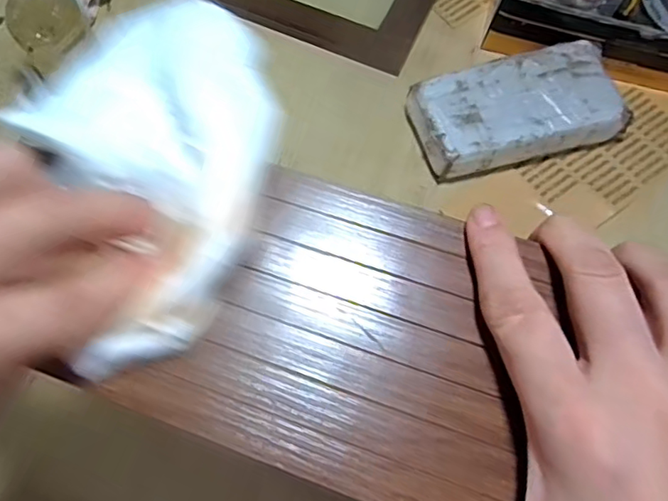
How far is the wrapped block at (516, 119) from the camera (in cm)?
60.3
